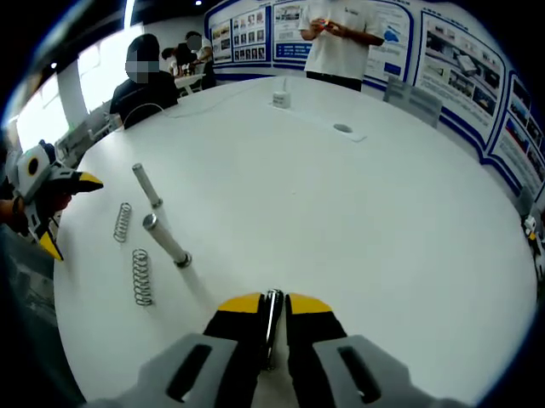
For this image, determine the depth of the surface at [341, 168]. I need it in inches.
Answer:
8.9 inches
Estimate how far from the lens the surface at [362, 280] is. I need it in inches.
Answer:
5.0 inches
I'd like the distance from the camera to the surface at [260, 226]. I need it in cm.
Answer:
16.4 centimeters
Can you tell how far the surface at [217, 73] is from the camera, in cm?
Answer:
330.4 centimeters
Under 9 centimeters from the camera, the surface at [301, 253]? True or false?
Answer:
false
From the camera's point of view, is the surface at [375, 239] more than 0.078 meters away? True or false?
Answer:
true
